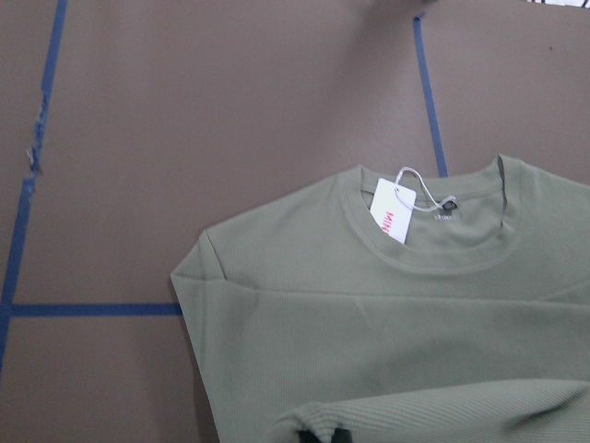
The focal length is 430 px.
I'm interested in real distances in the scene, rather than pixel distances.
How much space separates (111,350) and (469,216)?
34.2cm

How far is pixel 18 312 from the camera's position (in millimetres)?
334

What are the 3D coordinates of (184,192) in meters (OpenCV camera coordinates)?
(-0.101, -0.029, 0.392)

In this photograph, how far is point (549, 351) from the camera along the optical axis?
0.381 m

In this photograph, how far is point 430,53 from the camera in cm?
50.1

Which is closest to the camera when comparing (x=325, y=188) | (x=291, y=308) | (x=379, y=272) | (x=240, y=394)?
(x=240, y=394)

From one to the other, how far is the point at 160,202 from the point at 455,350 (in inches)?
11.35

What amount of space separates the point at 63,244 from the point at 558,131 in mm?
522

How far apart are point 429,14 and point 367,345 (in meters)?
0.405

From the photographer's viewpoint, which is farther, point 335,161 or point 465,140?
point 465,140

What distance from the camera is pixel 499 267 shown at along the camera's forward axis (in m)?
0.404

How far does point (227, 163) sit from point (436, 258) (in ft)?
0.706

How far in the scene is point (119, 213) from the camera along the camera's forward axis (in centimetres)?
37.5

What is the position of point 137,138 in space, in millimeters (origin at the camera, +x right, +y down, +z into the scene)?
(-149, -80, 405)

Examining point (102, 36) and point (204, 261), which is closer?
point (204, 261)

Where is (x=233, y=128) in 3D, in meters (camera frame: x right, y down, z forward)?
(-0.061, -0.094, 0.425)

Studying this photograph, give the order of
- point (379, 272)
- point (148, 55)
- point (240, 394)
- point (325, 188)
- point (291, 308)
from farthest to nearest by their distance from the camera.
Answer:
point (148, 55) → point (325, 188) → point (379, 272) → point (291, 308) → point (240, 394)

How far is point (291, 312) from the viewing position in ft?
1.164

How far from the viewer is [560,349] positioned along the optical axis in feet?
1.258

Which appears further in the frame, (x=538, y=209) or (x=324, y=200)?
(x=538, y=209)

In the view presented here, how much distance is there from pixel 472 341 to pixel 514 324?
4.7cm

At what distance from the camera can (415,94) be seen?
475mm

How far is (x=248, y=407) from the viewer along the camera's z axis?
1.054 feet
